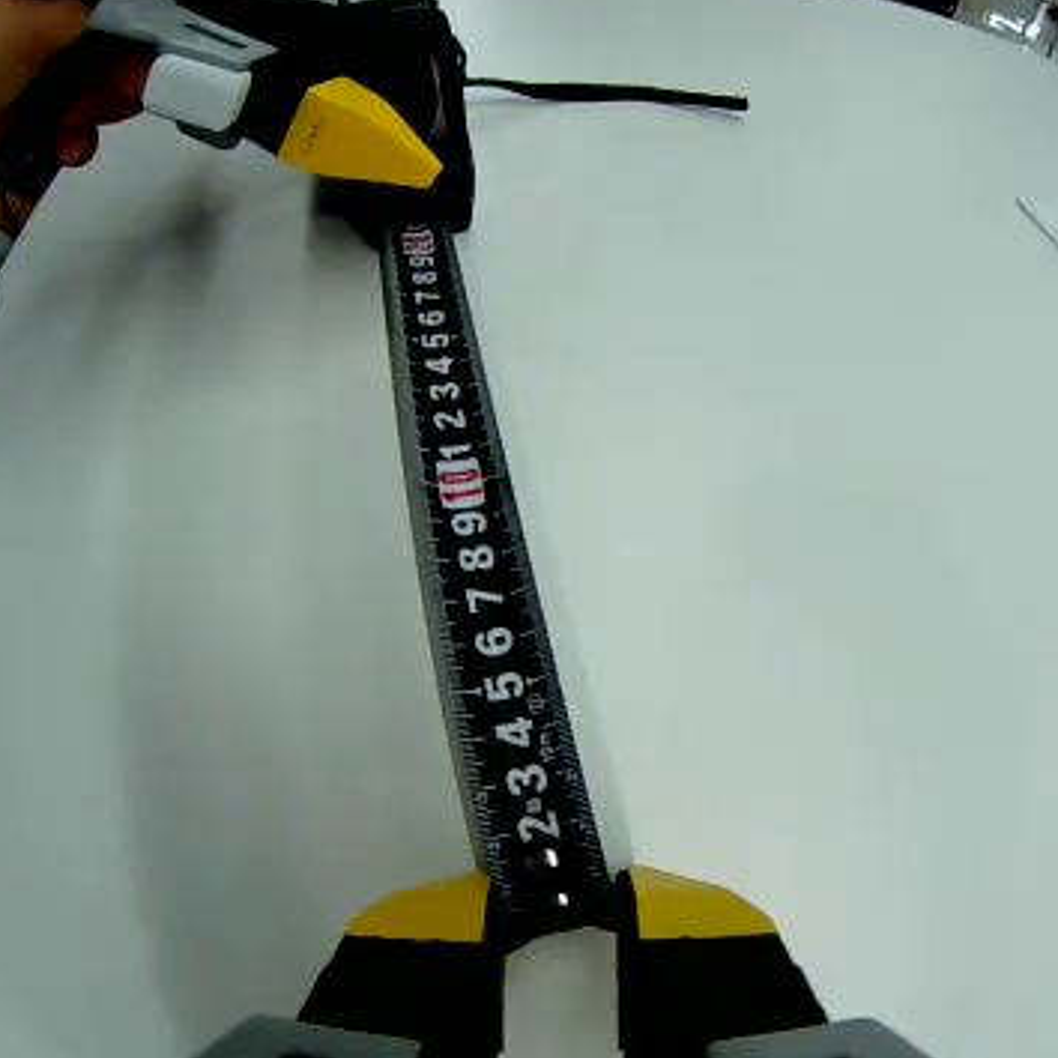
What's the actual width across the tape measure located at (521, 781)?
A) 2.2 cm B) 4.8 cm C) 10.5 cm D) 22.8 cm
A) 2.2 cm
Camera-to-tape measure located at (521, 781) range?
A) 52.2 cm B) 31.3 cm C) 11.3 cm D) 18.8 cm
C) 11.3 cm
